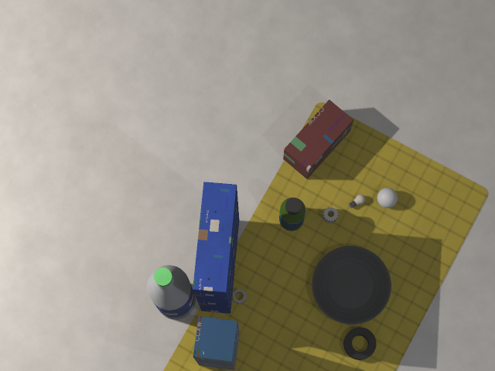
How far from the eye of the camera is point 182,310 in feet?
6.484

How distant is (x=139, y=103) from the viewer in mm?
2175

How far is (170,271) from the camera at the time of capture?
6.127 ft

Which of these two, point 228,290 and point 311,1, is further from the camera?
point 311,1

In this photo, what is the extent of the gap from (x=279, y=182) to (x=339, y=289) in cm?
24.2

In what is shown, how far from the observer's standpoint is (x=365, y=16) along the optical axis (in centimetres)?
221.5

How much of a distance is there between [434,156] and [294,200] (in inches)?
13.08

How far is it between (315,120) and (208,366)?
515 millimetres

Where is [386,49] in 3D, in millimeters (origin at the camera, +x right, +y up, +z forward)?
(284, 277, 2198)

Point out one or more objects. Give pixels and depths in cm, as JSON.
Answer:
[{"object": "bottle", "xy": [291, 214], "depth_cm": 200.3}]

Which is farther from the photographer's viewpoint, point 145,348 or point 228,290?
point 145,348

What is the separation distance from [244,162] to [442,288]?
459 mm

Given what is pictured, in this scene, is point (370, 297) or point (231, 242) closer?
point (231, 242)

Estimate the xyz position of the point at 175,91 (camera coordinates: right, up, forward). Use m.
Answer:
(-0.147, 0.190, 2.181)

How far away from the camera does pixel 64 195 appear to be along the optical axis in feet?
6.994

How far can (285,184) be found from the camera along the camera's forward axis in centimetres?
213.2

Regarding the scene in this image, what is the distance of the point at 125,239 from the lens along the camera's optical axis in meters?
2.110

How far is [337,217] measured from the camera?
209.4cm
